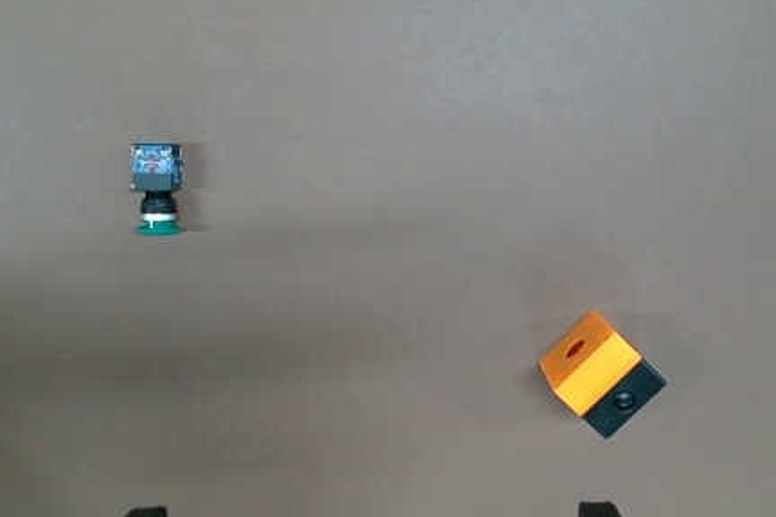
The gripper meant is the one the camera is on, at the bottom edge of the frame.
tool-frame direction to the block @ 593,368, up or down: down
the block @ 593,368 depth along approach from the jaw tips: 16.0 in
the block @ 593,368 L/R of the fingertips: right
